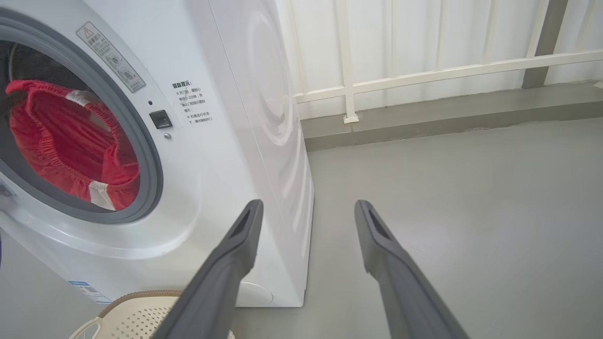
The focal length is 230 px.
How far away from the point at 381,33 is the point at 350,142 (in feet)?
1.610

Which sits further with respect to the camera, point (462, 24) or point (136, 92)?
point (462, 24)

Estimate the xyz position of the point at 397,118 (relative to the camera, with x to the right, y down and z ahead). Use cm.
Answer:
(46.4, -34.1, 110.4)

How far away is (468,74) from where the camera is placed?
1023mm

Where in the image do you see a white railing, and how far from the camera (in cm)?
(346, 61), 103.8 cm

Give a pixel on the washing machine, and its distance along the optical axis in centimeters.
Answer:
(226, 141), 27.6 centimeters

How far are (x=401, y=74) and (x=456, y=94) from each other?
31.6 cm

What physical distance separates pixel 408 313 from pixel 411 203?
753mm

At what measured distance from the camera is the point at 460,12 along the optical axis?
930mm

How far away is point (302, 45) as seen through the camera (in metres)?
1.066

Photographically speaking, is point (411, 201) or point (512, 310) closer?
point (512, 310)

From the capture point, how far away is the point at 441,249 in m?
0.581

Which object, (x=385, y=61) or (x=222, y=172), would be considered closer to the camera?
(x=222, y=172)

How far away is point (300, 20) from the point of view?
100.5 centimetres

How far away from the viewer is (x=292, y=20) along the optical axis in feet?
3.308

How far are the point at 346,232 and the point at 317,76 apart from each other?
81.8 centimetres

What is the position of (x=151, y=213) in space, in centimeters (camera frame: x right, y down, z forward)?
(-26.3, 4.3, 40.2)

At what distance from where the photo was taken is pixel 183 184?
1.135ft

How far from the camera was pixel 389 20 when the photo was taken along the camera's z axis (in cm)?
97.0
